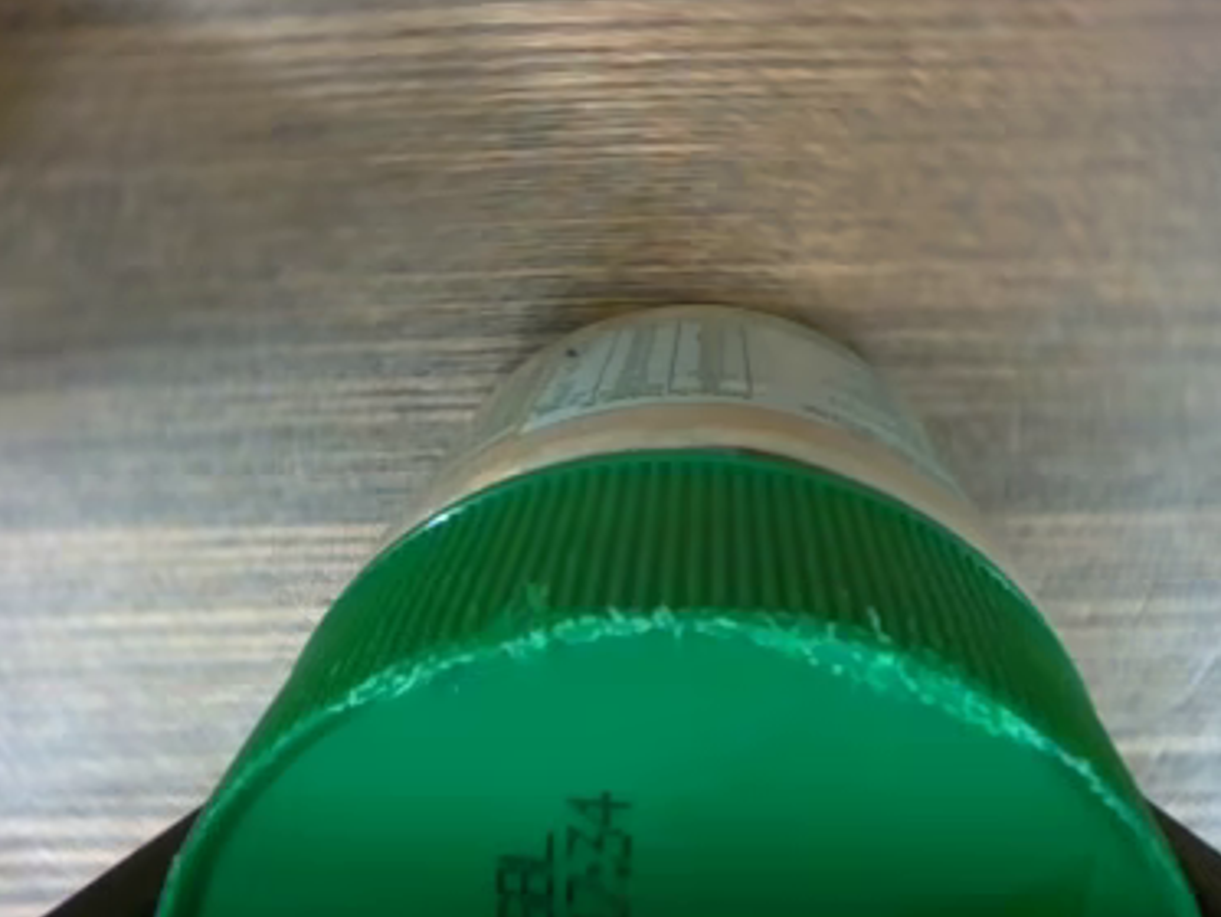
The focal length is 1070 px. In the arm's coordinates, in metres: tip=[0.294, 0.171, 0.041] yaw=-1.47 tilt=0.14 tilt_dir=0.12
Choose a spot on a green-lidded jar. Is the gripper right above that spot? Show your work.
Green-lidded jar: pixel (685, 630)
Where the gripper would land: (682, 579)
Gap right in the picture ≈ 0.000 m
Gap up in the picture ≈ 0.033 m (as if seen from straight overhead; perspective puts the point's pixel below the landing spot)
Picture right, in the arm's axes = (cos(yaw), sin(yaw)) = (cos(-1.47), sin(-1.47)) = (0.101, -0.995)
Picture up, in the arm's axes = (-sin(yaw), cos(yaw)) = (0.995, 0.101)
Move = gap right × picture right + gap up × picture up = 0.000 × (0.101, -0.995) + 0.033 × (0.995, 0.101) = (0.033, 0.003) m
New position = tip + move = (0.294, 0.171) + (0.033, 0.003) = (0.327, 0.174) m
Distance to move = √(0.033² + 0.003²) = 0.033 m
Lined up (within 0.02 m)? 0.033 ≥ 0.02, so no
